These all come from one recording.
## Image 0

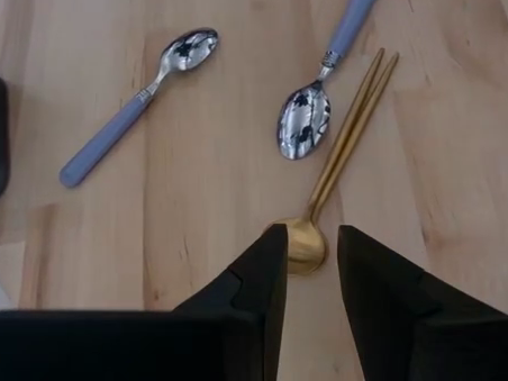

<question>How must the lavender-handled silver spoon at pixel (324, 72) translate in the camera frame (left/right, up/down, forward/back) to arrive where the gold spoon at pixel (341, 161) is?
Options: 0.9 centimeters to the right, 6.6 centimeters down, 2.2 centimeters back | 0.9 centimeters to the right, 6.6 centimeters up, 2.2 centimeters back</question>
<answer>0.9 centimeters to the right, 6.6 centimeters down, 2.2 centimeters back</answer>
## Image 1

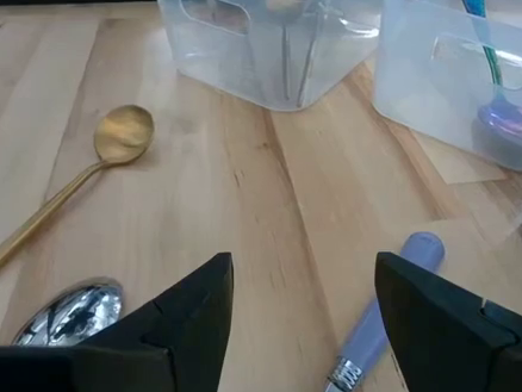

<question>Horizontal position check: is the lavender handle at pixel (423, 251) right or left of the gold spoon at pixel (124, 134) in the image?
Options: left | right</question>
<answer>right</answer>
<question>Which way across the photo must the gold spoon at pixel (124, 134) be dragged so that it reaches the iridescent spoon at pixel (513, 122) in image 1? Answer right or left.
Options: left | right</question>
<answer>right</answer>
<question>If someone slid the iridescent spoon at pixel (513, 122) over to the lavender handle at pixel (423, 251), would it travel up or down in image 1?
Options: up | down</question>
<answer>down</answer>
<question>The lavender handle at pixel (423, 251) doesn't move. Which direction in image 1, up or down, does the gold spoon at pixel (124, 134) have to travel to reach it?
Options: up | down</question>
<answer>down</answer>
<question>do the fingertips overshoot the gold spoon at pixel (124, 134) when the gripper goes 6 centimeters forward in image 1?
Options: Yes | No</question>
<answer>No</answer>
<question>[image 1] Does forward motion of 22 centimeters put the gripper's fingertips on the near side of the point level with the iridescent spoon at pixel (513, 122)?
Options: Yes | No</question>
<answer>No</answer>
